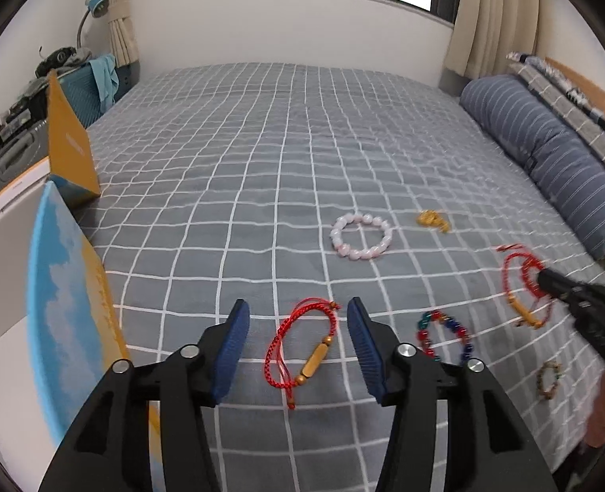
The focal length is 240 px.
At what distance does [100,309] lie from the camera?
0.471ft

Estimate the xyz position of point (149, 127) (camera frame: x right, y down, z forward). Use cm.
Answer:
(-39.5, -30.7, 48.5)

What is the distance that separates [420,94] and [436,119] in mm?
218

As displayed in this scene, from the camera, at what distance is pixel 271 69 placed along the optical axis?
29.91 inches

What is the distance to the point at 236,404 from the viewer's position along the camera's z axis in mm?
143

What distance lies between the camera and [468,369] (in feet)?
0.201

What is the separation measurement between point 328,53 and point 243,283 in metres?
1.050

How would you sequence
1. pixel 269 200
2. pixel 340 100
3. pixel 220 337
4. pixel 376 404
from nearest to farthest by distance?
pixel 220 337 < pixel 376 404 < pixel 269 200 < pixel 340 100

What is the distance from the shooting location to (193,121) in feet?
1.659

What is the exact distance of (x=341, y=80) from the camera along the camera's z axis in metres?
0.755

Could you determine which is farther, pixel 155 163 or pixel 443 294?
pixel 155 163

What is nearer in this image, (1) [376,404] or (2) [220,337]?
(2) [220,337]

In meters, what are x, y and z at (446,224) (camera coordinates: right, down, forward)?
(0.198, -0.030, 0.293)

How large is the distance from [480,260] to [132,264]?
0.410 metres

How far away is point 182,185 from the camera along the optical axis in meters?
0.316

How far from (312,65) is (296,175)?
839 millimetres

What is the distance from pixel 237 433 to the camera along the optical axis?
129 mm

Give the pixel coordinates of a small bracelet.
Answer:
[548, 379]
